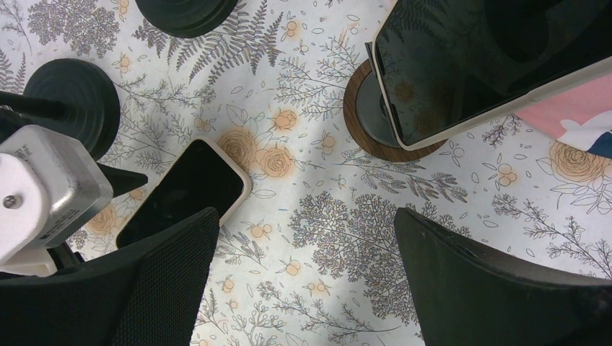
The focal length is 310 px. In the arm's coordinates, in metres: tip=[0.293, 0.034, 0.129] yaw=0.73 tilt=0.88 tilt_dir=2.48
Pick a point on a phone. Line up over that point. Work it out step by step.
Phone: at (205, 182)
Going straight down, the gripper lands at: (340, 195)
Error right in the image ≈ -0.124 m
Error up in the image ≈ 0.012 m
Image right, in the arm's axes = (cos(yaw), sin(yaw)) = (cos(0.73), sin(0.73)) = (0.745, 0.667)
Image up, in the arm's axes = (-sin(yaw), cos(yaw)) = (-0.667, 0.745)
Move = error right · image right + error up · image up = -0.124 · (0.745, 0.667) + 0.012 · (-0.667, 0.745) = (-0.100, -0.074) m
New position = tip + move = (0.293, 0.034) + (-0.100, -0.074) = (0.193, -0.040) m
Length of the move = √((-0.100)² + (-0.074)²) = 0.124 m
Lined up before moving (within 0.02 m)? 0.124 ≥ 0.02, so no
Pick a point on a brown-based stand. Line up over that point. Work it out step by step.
Brown-based stand: at (387, 153)
Going straight down, the gripper lands at: (340, 195)
Error right in the image ≈ 0.041 m
Error up in the image ≈ 0.035 m
Image right, in the arm's axes = (cos(yaw), sin(yaw)) = (cos(0.73), sin(0.73)) = (0.745, 0.667)
Image up, in the arm's axes = (-sin(yaw), cos(yaw)) = (-0.667, 0.745)
Move = error right · image right + error up · image up = 0.041 · (0.745, 0.667) + 0.035 · (-0.667, 0.745) = (0.007, 0.053) m
New position = tip + move = (0.293, 0.034) + (0.007, 0.053) = (0.300, 0.087) m
Length of the move = √(0.007² + 0.053²) = 0.053 m
Lined up before moving (within 0.02 m)? 0.053 ≥ 0.02, so no
